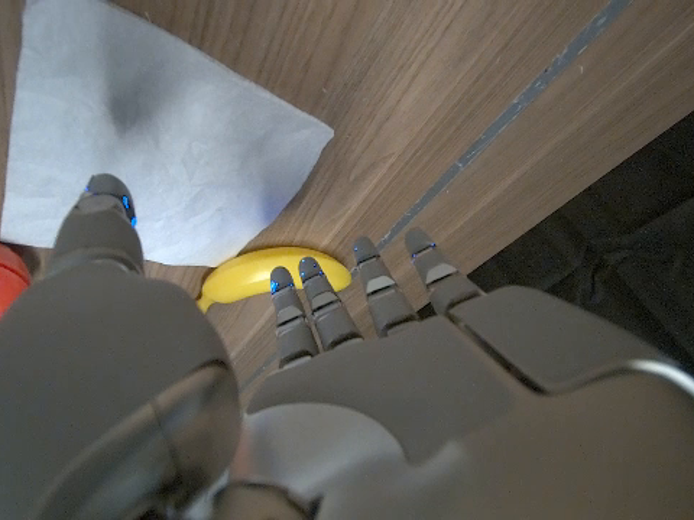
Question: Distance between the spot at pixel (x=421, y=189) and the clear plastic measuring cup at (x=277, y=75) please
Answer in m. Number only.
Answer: Not in frame

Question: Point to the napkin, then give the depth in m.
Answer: (x=151, y=137), 0.160 m

